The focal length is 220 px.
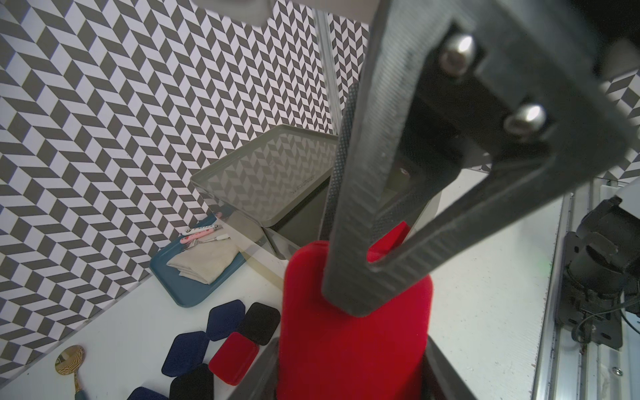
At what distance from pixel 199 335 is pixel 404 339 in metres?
0.443

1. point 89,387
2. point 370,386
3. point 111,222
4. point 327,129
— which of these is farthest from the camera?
point 327,129

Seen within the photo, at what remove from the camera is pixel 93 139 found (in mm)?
396

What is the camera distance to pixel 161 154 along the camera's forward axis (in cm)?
47.7

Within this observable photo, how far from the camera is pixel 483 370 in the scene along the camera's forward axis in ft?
1.033

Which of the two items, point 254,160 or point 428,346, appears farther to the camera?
point 254,160

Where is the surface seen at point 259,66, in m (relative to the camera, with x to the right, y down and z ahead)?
(-0.205, -0.356, 0.573)

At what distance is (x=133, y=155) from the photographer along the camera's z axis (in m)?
0.443

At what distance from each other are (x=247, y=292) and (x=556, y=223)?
64.4 cm

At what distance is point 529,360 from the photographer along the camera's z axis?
12.37 inches

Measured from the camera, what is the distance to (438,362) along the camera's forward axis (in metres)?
0.071

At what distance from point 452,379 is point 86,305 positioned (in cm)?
69.7

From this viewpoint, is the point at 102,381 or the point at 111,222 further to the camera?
the point at 111,222

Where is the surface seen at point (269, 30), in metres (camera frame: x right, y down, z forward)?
(-0.175, -0.435, 0.563)

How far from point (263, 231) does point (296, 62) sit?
1.862 feet

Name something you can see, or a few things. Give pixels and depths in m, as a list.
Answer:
- folded cloth [205,263]: 0.473 m

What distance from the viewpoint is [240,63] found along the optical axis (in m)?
0.534

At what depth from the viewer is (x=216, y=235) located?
21.15 inches
